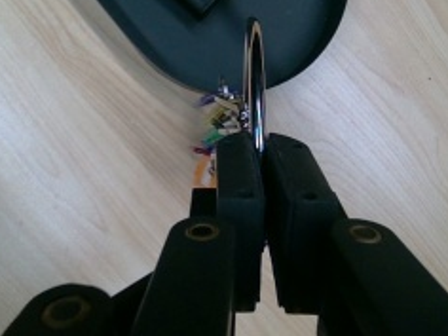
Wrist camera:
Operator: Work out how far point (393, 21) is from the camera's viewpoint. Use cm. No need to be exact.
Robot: Close to 30cm.
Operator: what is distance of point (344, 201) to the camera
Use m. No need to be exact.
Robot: The camera is 0.31m from point (344, 201).
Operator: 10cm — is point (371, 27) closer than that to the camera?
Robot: no
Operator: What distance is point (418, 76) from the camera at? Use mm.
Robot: I'd say 308mm.
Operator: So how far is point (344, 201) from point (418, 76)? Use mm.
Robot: approx 110mm
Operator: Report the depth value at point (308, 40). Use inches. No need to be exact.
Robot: 11in, roughly.
